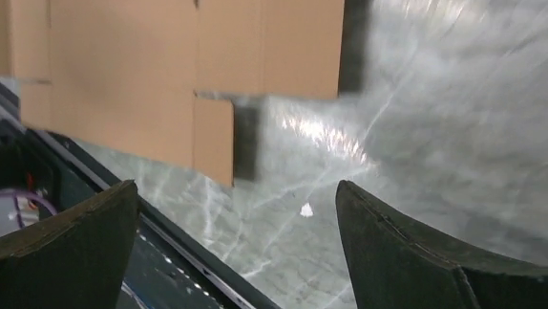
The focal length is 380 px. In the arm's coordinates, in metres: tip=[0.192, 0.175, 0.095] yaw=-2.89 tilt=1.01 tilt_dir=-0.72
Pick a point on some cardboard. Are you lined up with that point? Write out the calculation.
Cardboard: pixel (162, 9)
Going straight down, the gripper lands at: (338, 166)
Gap right in the image ≈ -0.153 m
Gap up in the image ≈ 0.109 m
Image right, in the arm's axes = (cos(yaw), sin(yaw)) = (cos(-2.89), sin(-2.89)) = (-0.969, -0.249)
Image up, in the arm's axes = (-sin(yaw), cos(yaw)) = (0.249, -0.969)
Move = gap right × image right + gap up × image up = -0.153 × (-0.969, -0.249) + 0.109 × (0.249, -0.969) = (0.175, -0.068) m
Target = tip + move = (0.192, 0.175) + (0.175, -0.068) = (0.367, 0.107) m
Length of the move = √(0.175² + (-0.068)²) = 0.188 m
Lined up (within 0.02 m)? 0.188 ≥ 0.02, so no
